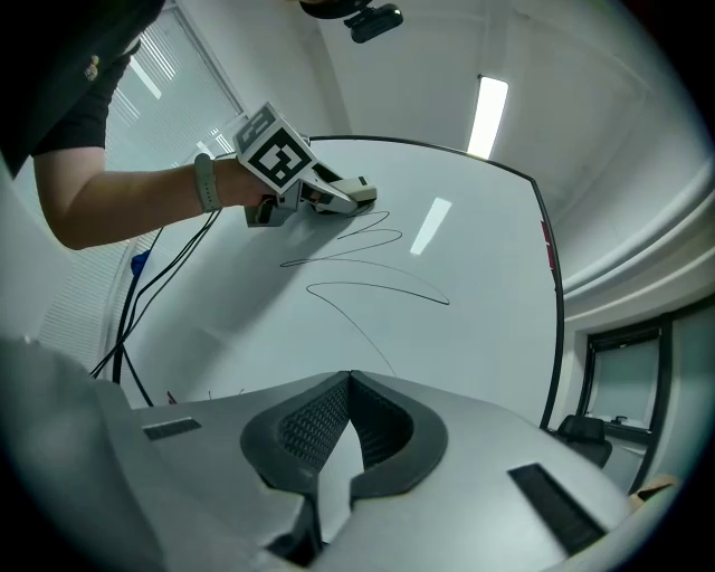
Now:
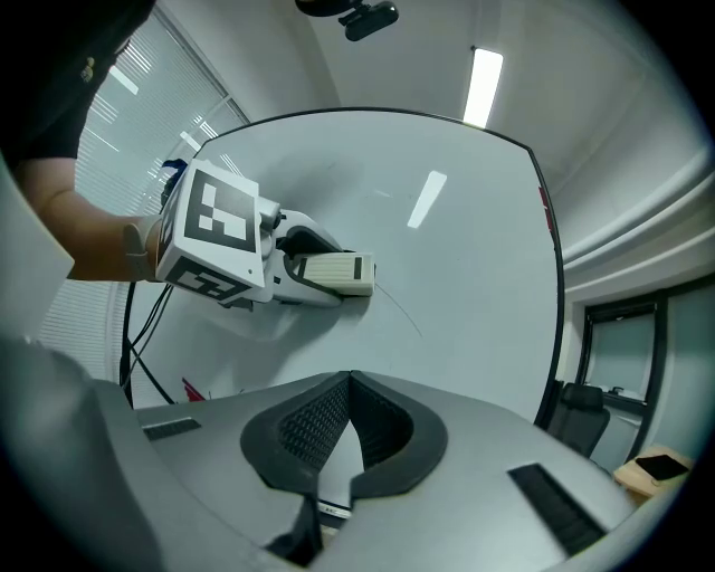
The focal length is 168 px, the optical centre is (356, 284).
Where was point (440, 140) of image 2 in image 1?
[447, 165]
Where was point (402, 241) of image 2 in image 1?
[405, 267]
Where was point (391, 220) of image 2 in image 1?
[393, 247]
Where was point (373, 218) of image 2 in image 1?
[375, 244]
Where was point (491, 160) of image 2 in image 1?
[497, 187]
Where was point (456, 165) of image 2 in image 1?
[460, 194]
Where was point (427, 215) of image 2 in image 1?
[430, 241]
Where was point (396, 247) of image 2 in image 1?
[396, 275]
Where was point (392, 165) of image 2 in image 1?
[398, 190]
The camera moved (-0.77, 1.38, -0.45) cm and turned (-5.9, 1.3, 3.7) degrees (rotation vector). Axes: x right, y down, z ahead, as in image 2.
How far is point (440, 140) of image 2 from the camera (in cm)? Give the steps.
In image 1: (447, 165)
Lens distortion: too large to triangulate
Depth by eye ~ 28.4 cm
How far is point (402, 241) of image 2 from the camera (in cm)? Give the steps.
In image 1: (405, 267)
Lens distortion: small
With the camera's turn undone = (405, 267) rotated by (5.9, -1.3, -3.7) degrees = (400, 246)
Parallax in y = 246 - 241 = 5 px, too small to triangulate
Depth by eye ~ 24.4 cm
